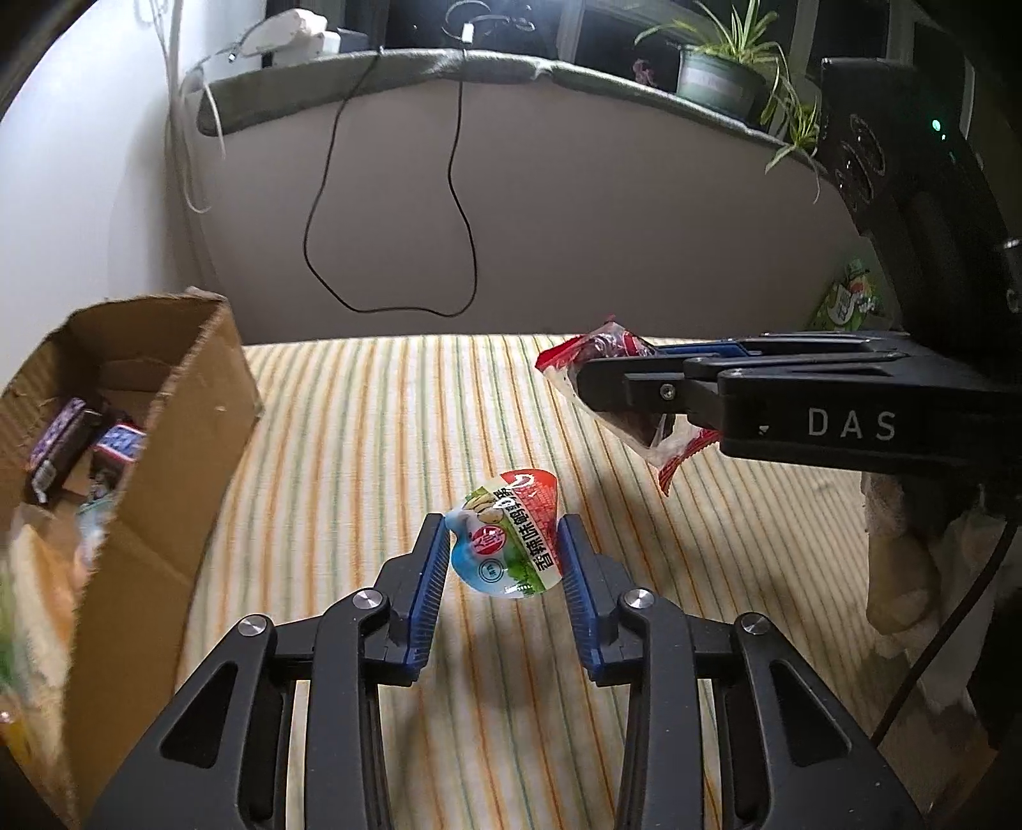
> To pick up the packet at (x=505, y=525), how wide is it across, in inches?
1.2 inches.
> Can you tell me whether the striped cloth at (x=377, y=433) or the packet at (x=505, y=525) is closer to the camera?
The packet.
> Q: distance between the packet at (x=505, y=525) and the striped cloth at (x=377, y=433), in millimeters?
88 millimeters.
